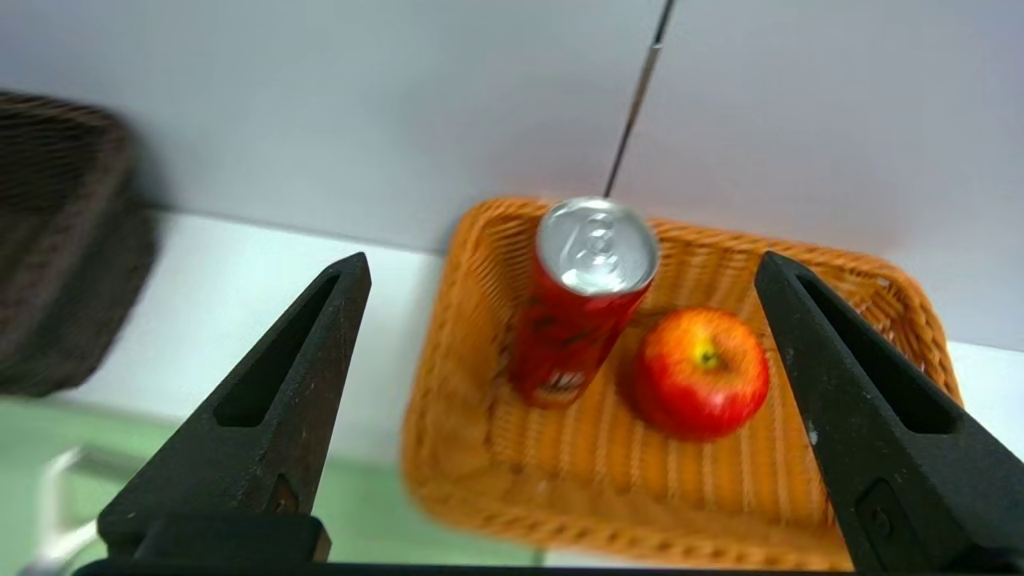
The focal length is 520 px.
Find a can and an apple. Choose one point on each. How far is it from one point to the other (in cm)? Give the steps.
Can: pixel (595, 254), depth ≈ 22.5 cm
Apple: pixel (702, 365), depth ≈ 29.2 cm
Offset across the image ≈ 9.1 cm
Depth offset = 29.2 - 22.5 = 6.7 cm
Straight-line distance = √(offset across the image² + depth offset²) = √(9.1² + 6.7²) = 11.3 cm
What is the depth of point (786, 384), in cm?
36.6
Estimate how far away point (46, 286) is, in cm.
27.2
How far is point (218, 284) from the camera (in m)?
0.399
